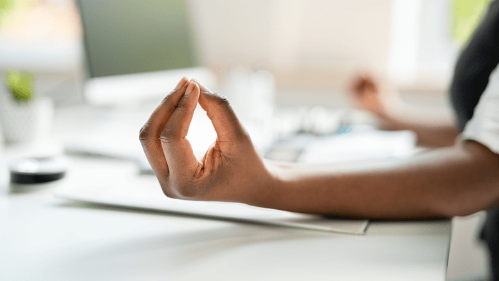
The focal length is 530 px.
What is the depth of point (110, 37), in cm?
81.7
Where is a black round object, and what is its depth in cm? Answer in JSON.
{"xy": [37, 170], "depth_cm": 57.1}
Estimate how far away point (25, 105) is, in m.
0.775
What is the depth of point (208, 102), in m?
0.407
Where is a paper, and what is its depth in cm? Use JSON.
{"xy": [203, 208], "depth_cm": 48.8}
